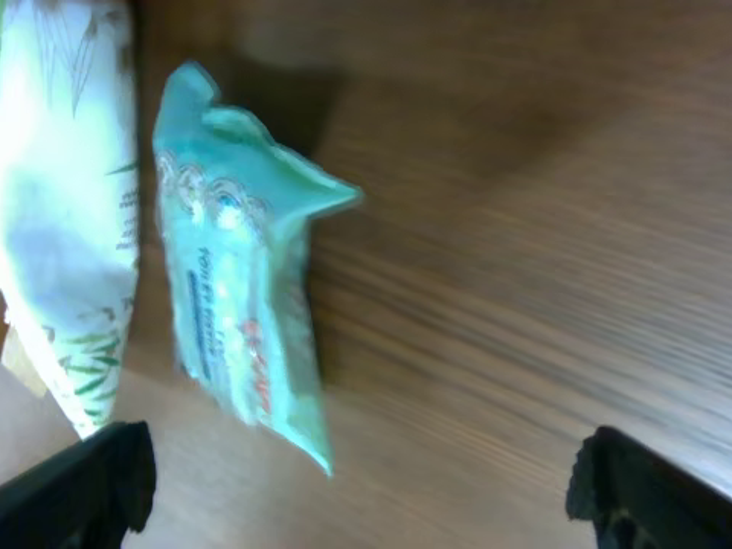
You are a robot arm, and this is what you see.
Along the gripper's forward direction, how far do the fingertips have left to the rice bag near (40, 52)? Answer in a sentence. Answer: The rice bag near (40, 52) lies ahead of the gripper tips, along the gripper axis, by 85 mm.
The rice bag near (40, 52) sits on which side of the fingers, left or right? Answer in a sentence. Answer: In the photo, the rice bag near (40, 52) is found to the left of the gripper.
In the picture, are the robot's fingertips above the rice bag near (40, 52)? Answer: No.
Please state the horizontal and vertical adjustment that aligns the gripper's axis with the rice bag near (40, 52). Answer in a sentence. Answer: The alignment correction needed for the rice bag near (40, 52) in the gripper's own frame is 93 mm left and 70 mm up.
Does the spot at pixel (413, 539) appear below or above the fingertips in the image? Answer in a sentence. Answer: In the image, the spot at pixel (413, 539) is below the fingertips.
